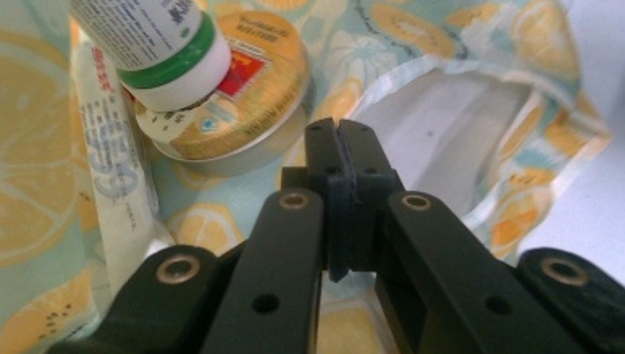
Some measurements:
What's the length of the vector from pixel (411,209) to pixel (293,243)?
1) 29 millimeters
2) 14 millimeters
1
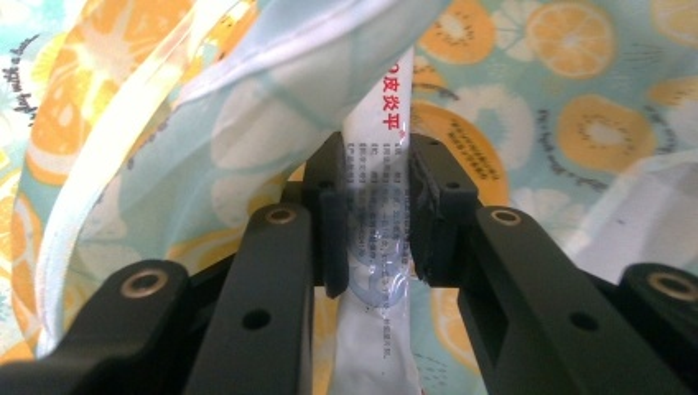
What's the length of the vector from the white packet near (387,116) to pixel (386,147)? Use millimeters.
8 millimeters
